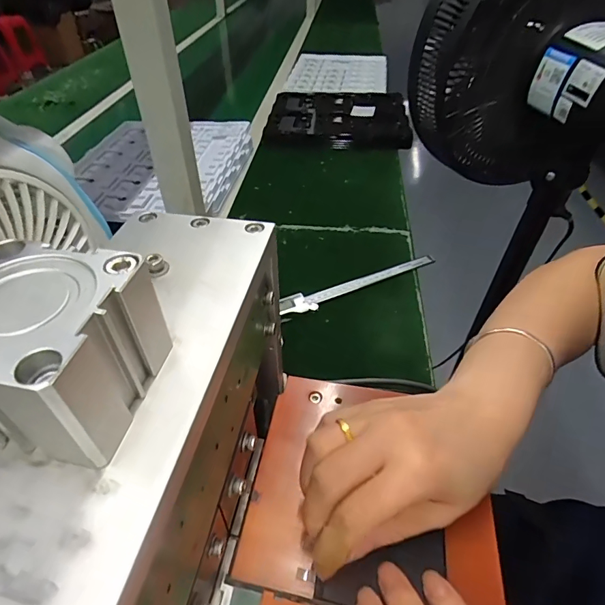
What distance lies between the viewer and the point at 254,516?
0.232m

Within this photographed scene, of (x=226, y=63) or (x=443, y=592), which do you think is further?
(x=226, y=63)

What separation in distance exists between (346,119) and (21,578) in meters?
0.980

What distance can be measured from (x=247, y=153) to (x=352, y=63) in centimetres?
74.4

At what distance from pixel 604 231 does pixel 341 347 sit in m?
2.145

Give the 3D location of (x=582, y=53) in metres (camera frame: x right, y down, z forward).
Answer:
(0.299, -0.266, 0.453)

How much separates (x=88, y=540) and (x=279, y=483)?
0.159 metres

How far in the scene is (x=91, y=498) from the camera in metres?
0.111

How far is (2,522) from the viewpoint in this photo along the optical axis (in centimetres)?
10.6

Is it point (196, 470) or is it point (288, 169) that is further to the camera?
point (288, 169)

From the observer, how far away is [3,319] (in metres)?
0.108

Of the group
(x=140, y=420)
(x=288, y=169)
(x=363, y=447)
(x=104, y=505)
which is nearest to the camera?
(x=104, y=505)

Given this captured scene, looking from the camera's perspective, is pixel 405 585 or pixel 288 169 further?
pixel 288 169

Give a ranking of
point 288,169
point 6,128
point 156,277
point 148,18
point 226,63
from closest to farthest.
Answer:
point 156,277 < point 6,128 < point 148,18 < point 288,169 < point 226,63

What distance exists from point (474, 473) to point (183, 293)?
0.550 ft

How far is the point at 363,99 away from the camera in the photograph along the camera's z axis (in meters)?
0.984

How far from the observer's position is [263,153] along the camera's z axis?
0.872 meters

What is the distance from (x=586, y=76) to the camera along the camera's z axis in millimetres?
452

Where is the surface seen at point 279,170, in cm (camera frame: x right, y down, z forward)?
(-4.5, -26.3, 81.6)

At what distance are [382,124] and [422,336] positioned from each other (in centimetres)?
60.1

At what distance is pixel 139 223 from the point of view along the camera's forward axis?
216 millimetres

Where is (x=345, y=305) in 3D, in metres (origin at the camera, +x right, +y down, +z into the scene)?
(0.054, 0.004, 0.514)

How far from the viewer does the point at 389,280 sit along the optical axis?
55.8 centimetres
